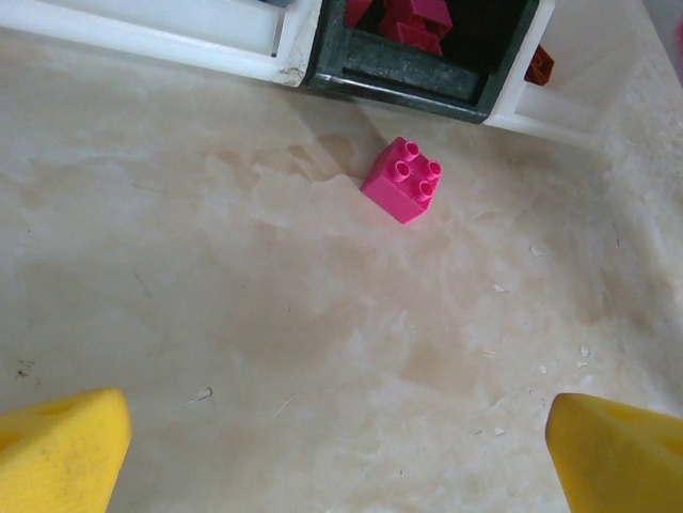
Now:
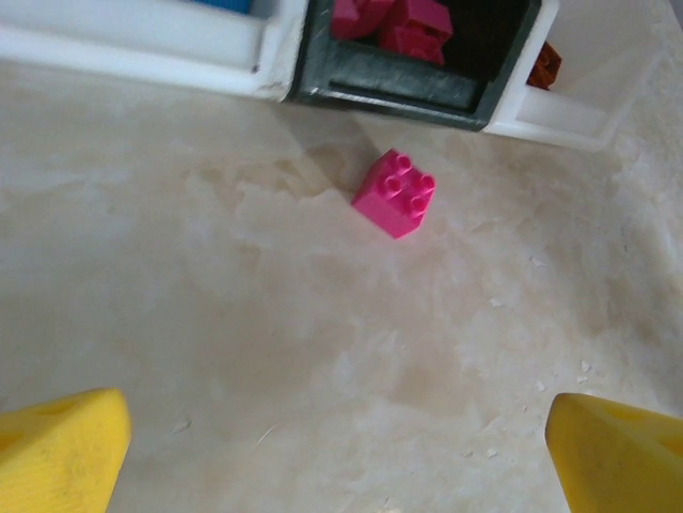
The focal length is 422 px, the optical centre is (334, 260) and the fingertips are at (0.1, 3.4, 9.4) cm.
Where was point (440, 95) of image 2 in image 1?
[444, 87]
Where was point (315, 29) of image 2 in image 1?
[331, 18]
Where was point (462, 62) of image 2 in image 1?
[462, 58]
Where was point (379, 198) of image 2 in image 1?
[389, 182]
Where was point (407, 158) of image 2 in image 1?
[414, 145]
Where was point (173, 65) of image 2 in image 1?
[197, 46]
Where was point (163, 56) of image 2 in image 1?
[188, 37]
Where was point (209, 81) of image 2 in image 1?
[230, 64]
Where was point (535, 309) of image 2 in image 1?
[535, 296]
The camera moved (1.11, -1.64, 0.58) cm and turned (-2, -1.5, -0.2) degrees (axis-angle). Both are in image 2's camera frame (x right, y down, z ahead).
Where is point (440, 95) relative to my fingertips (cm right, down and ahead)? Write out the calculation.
Match in image 1: (444, 87)
Lens distortion: small
Corrected for the turn = (444, 87) rotated by (2, 1.5, 0.2) degrees = (458, 69)
Parallax in y = 69 - 95 = -26 px
Pixels from centre = 69 - 260 = -191 px
Depth = (focal length * move down - pixels from centre * move ahead) / parallax = (422 * (-1.64) - (-191) * 0.58) / (-26) = (-692.08 - (-110.78)) / (-26) = -581.3 / (-26) = 22.4 cm
Right of the camera = (x - centre x) * depth / focal length = (440 - 334) * 22.4 / 422 = 5.6 cm
Down from the camera = (y - centre y) * depth / focal length = (95 - 260) * 22.4 / 422 = -8.8 cm
Offset = (right, down, depth) - fingertips = (5.6, -8.8, 22.4) - (0.1, 3.4, 9.4) = (5.5, -12.2, 13.0) cm
Would closing now pinch that exact spot? no
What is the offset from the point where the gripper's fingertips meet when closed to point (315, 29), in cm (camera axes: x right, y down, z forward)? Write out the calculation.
Match in image 1: (331, 18)
Lens distortion: small
Corrected for the turn = (331, 18) rotated by (2, 1.5, 0.2) degrees = (343, -2)
Parallax in y = -2 - 29 = -31 px
Pixels from centre = -2 - 260 = -262 px
Depth = (focal length * move down - pixels from centre * move ahead) / parallax = (422 * (-1.64) - (-262) * 0.58) / (-31) = (-692.08 - (-151.96)) / (-31) = -540.12 / (-31) = 17.4 cm
Right of the camera = (x - centre x) * depth / focal length = (315 - 334) * 17.4 / 422 = -0.8 cm
Down from the camera = (y - centre y) * depth / focal length = (29 - 260) * 17.4 / 422 = -9.5 cm
Offset = (right, down, depth) - fingertips = (-0.8, -9.5, 17.4) - (0.1, 3.4, 9.4) = (-0.9, -12.9, 8.0) cm
Would closing now pinch that exact spot? no
